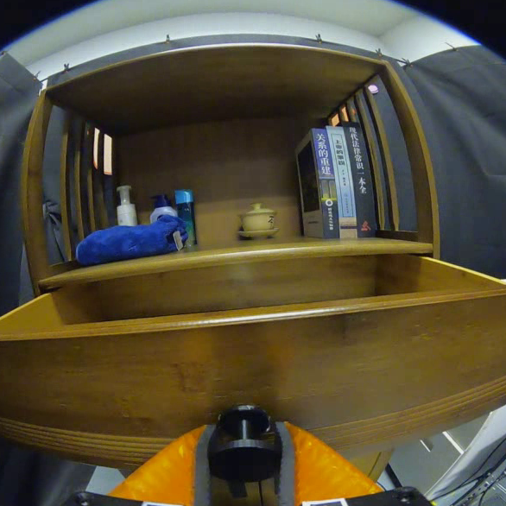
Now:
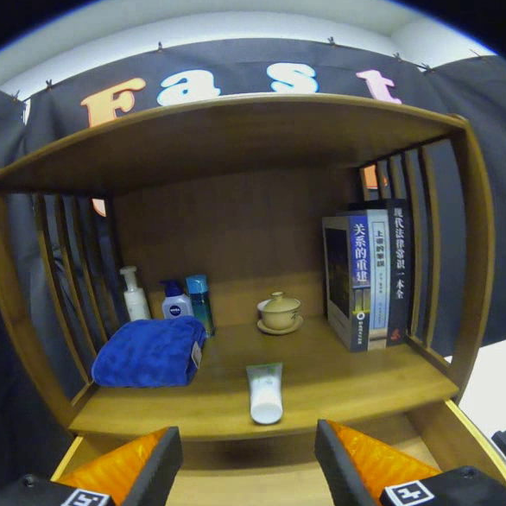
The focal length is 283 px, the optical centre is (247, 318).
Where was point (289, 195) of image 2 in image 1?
[268, 136]
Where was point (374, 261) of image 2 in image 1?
[335, 160]
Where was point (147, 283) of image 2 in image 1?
[139, 201]
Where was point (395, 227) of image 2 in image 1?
[351, 139]
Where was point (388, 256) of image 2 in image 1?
[347, 158]
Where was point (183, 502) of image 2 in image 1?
hidden
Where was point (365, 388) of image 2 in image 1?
[336, 244]
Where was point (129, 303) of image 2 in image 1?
[120, 214]
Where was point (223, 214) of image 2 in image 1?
[212, 148]
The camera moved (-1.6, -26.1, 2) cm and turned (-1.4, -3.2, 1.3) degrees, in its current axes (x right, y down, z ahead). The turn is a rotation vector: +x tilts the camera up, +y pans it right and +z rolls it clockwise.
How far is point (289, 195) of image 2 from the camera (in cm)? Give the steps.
Match in image 1: (268, 136)
Lens distortion: too large to triangulate
Estimated depth ≈ 56.6 cm
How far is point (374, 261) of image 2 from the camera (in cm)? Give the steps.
Match in image 1: (335, 160)
Lens distortion: too large to triangulate
Estimated depth ≈ 40.8 cm
